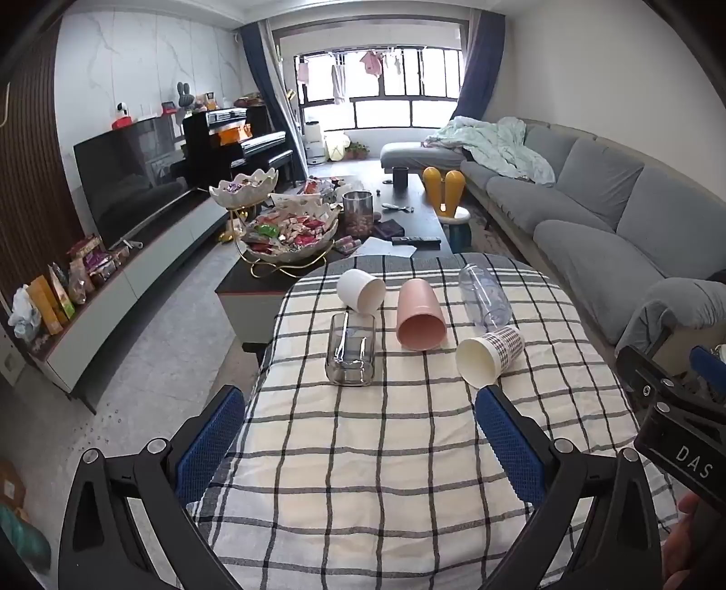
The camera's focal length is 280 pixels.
Question: Measure the plaid paper cup at column 490, row 354 to point column 241, row 107, straight line.
Answer: Just about 346.0 cm.

Question: Give a pixel on a checked tablecloth, and its distance along the optical axis in cm.
Answer: column 386, row 454, 29.9 cm

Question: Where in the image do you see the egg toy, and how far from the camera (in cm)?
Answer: The camera can't see the egg toy from here.

Question: How far from the dark coffee table at column 409, row 218 is point column 301, row 196?
Answer: It's about 42.6 cm.

Question: Locate a grey sofa and estimate the distance from the camera (cm).
Answer: column 590, row 218, 109.1 cm

Question: Looking at this photo, what's the depth of point column 407, row 515?
Answer: Roughly 23.8 cm from the viewpoint.

